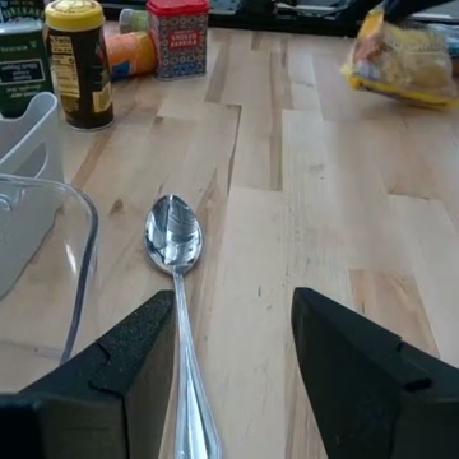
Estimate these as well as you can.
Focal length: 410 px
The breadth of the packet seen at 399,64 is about 10.6 cm.
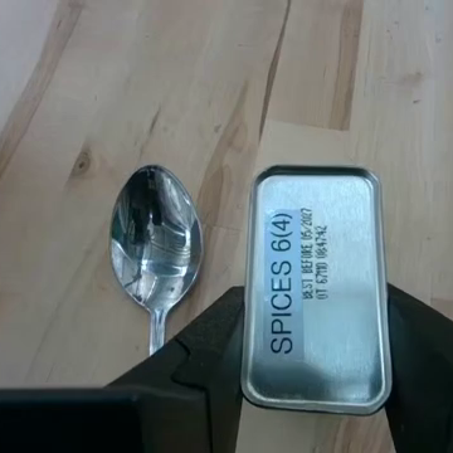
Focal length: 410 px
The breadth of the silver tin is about 3.1 cm.
